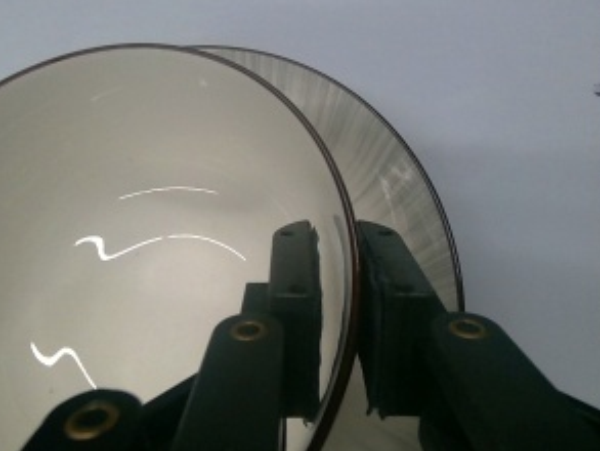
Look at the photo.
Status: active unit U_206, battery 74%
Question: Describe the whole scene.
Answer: A dark gripper has its jaws on either side of the rim of a shiny, pale dish with a dark edge. Another round, greyish dish with a dark rim and a streaky surface sits partly behind it. The background is a plain, pale bluish-grey surface.

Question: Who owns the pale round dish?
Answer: The photo can't tell me that.

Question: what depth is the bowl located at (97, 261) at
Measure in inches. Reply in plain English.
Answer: Approximately 6.6 inches.

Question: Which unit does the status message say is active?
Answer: The active unit is U_206.

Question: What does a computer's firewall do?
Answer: It monitors network traffic and blocks connections that its rules don't allow.

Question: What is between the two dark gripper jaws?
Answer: The dark rim of the round, pale dish at the front is between the jaws.

